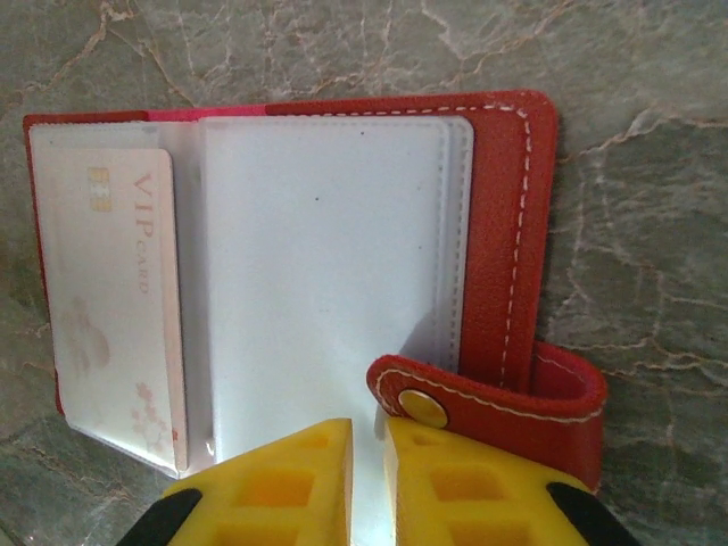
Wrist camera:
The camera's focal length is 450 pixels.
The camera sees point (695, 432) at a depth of 7 centimeters.
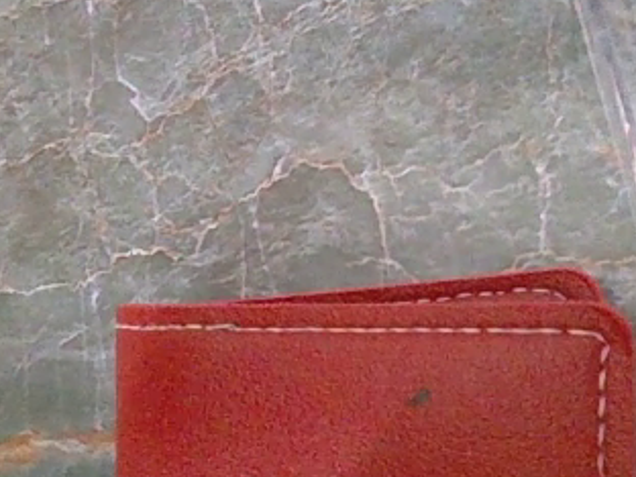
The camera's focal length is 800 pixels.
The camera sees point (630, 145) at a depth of 10 centimeters.
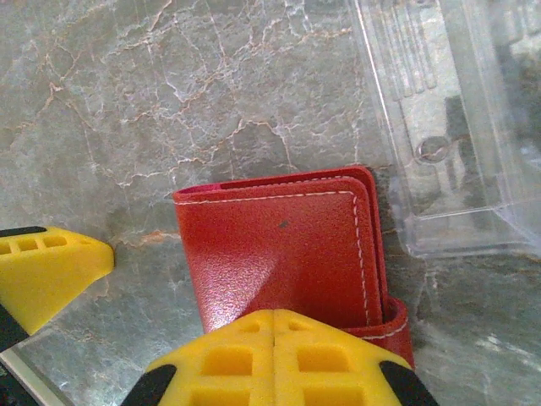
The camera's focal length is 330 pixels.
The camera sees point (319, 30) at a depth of 10 centimeters.
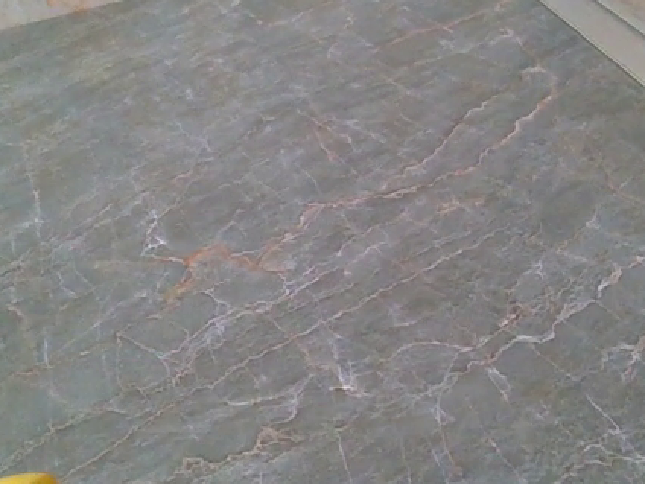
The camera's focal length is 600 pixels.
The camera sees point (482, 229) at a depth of 22 centimeters.
